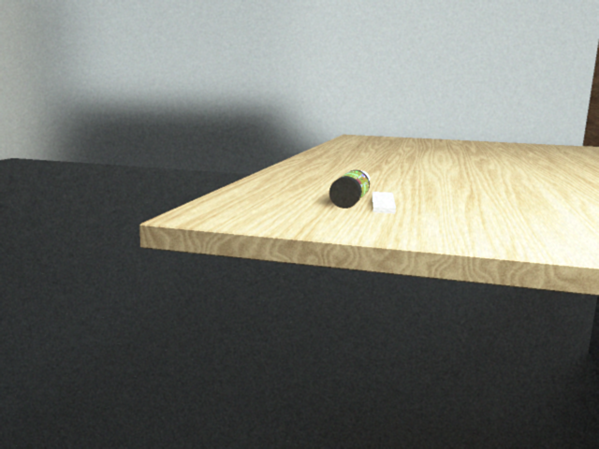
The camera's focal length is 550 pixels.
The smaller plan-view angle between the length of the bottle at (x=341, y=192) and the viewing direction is 16 deg.
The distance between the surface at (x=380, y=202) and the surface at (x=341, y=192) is 2.3 inches.
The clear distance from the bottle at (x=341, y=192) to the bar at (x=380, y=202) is 0.3 inches.
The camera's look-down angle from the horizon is 14 deg.
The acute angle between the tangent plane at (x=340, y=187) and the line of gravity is 0 deg.
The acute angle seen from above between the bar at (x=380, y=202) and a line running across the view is 83 deg.
